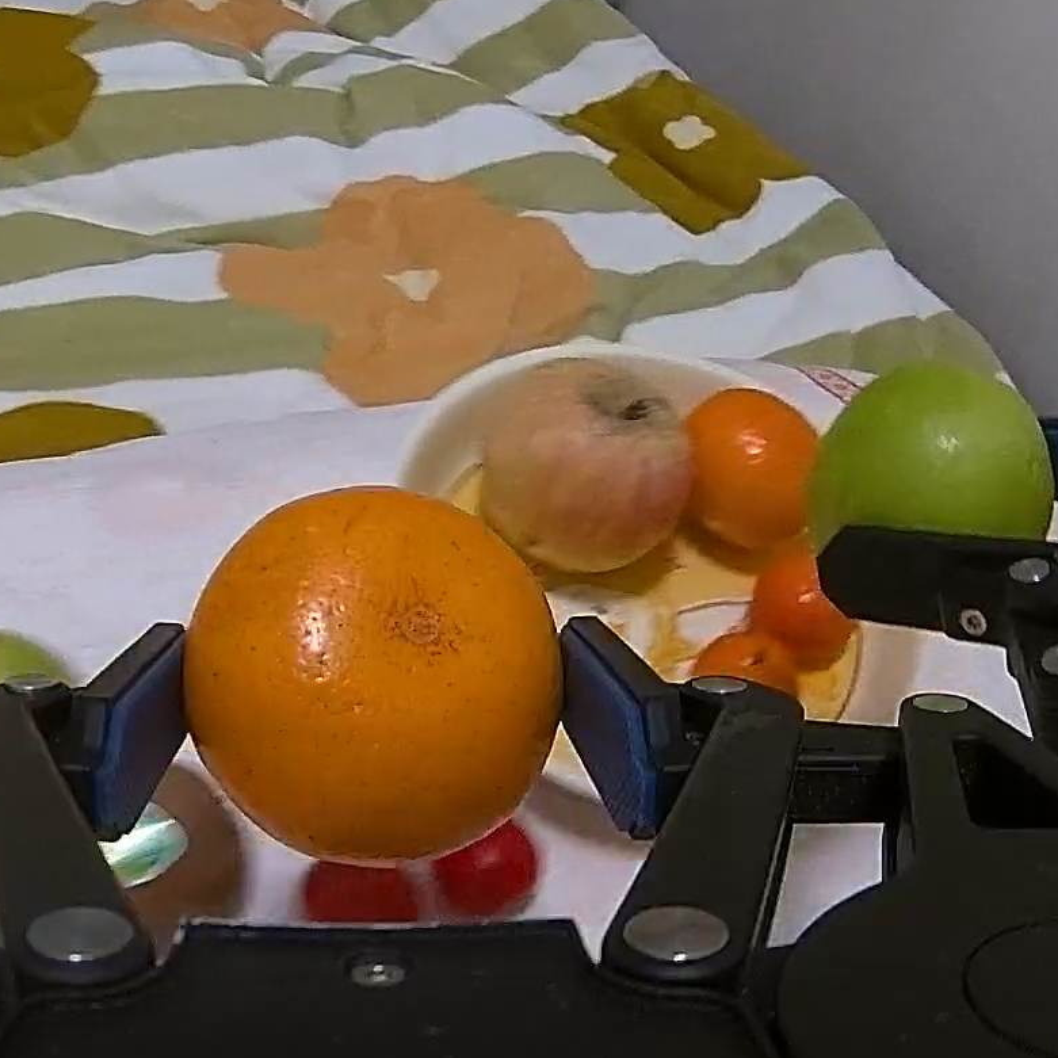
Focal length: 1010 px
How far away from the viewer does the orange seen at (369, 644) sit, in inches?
5 in
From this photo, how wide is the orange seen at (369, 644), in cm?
5 cm
